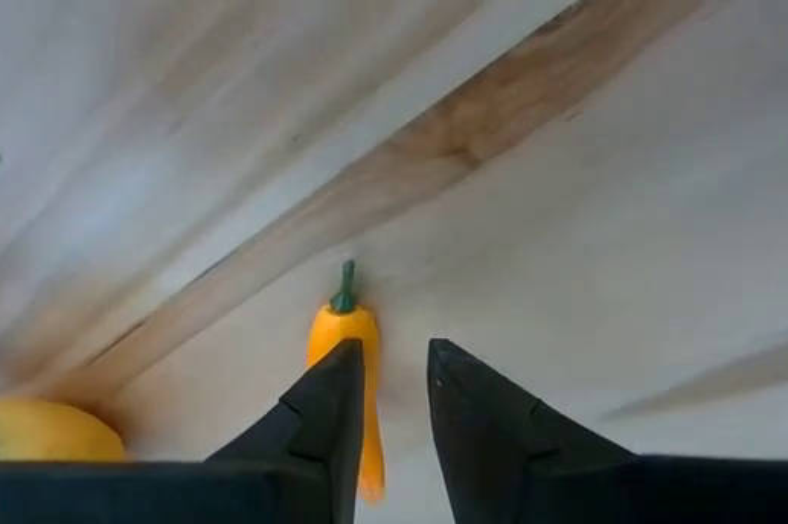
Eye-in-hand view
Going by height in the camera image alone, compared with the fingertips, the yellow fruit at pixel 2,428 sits lower.
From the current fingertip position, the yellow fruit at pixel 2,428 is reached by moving 0.099m to the left, 0.022m down and 0.006m forward.
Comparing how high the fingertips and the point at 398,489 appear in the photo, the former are higher.
